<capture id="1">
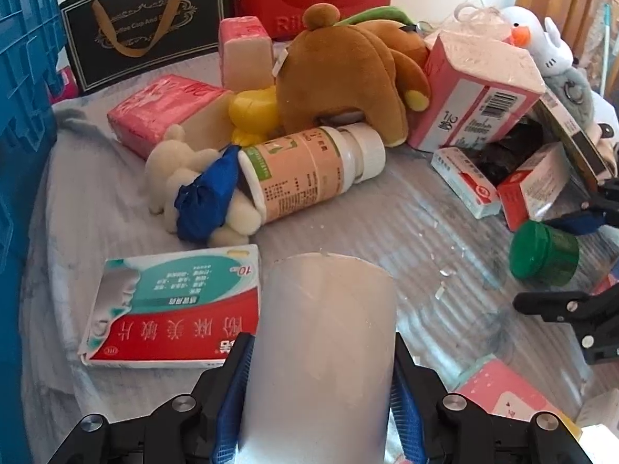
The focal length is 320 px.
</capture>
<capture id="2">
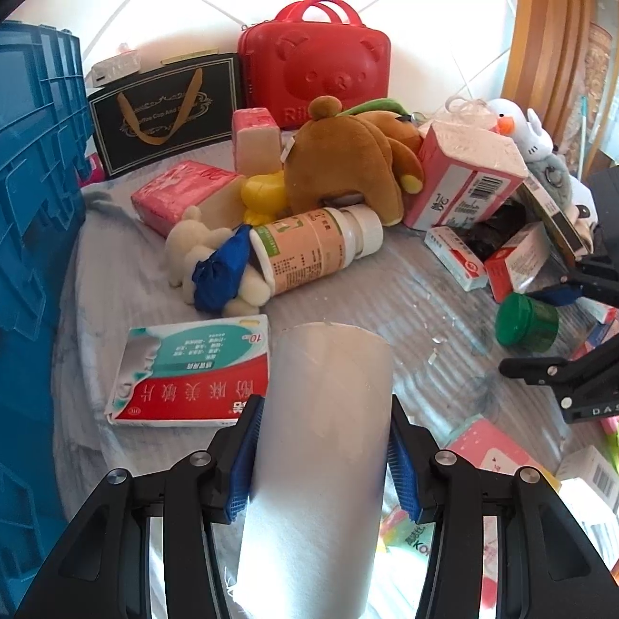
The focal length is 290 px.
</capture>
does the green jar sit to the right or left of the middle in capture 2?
right
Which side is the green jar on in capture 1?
right
